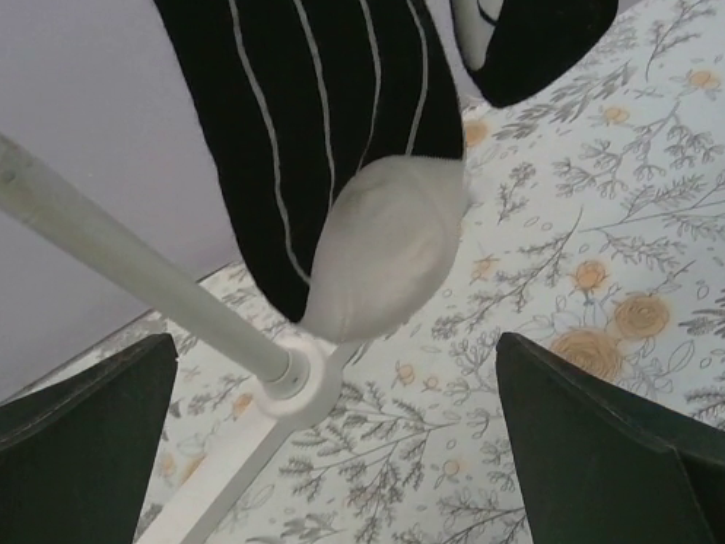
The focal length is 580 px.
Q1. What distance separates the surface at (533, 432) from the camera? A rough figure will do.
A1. 123 mm

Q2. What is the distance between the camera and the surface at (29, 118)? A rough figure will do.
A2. 388 mm

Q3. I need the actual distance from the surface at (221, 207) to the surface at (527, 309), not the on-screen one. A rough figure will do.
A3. 267 mm

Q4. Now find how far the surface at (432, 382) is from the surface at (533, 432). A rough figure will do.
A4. 240 mm

